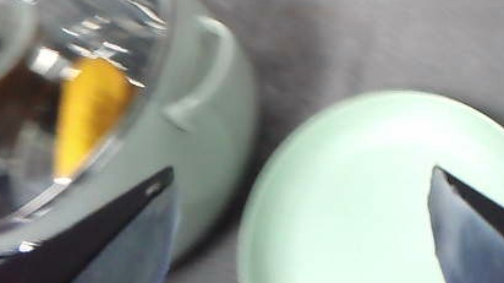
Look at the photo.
> If one sentence says the plate located at (337, 254) is not left of centre and another says the plate located at (337, 254) is not right of centre, which sentence is correct, the second or the first?
the first
> If grasping right here misses the lid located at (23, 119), was the gripper too far to the right or left in the camera view?
right
